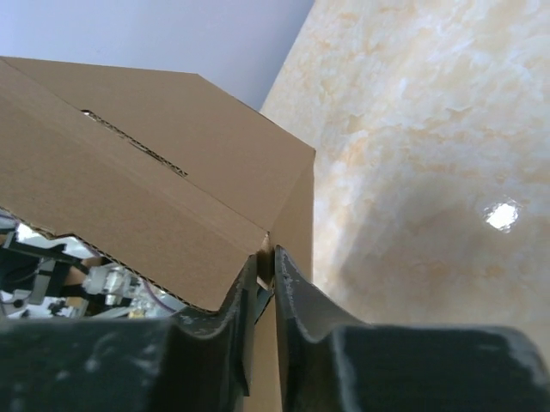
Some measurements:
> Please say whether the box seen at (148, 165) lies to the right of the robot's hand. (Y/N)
N
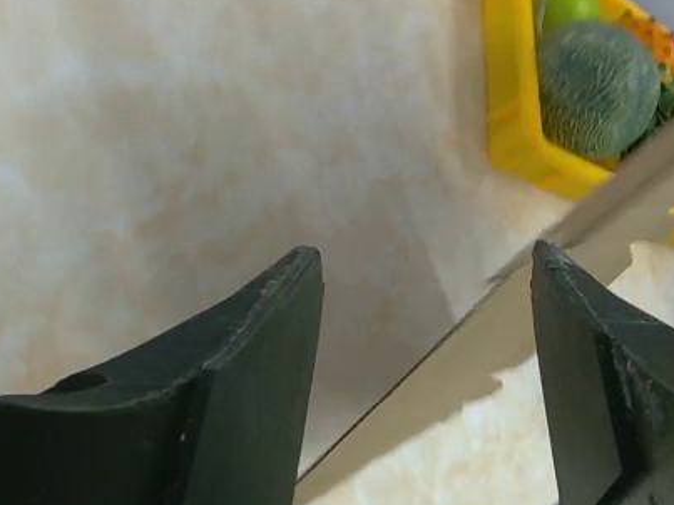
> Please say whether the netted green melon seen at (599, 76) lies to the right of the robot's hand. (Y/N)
Y
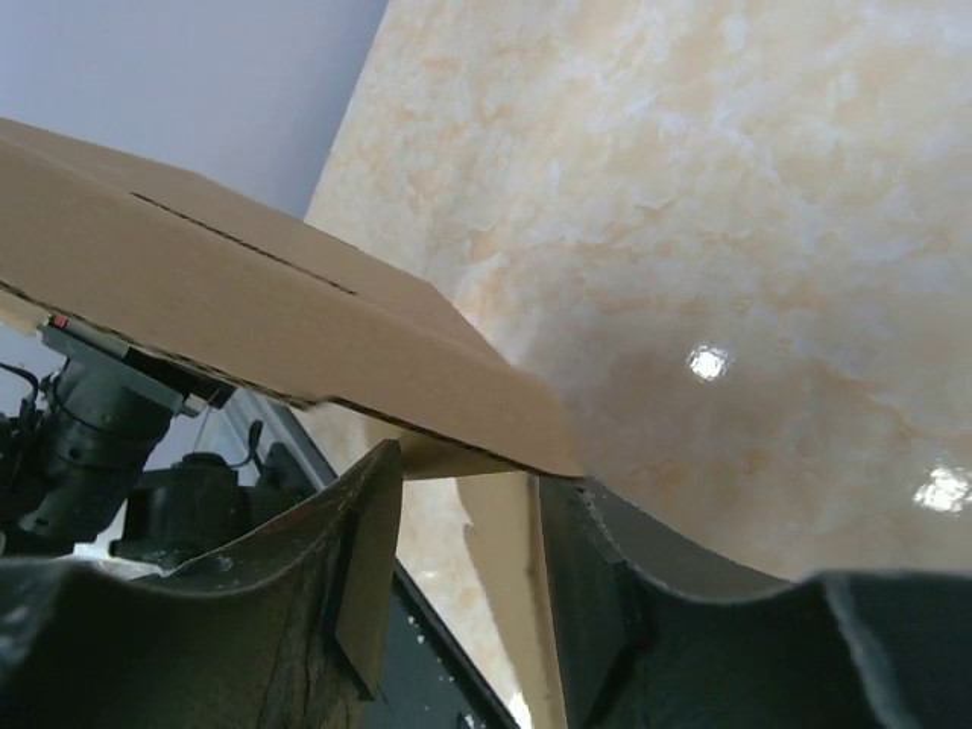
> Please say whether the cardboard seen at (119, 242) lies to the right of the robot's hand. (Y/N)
N
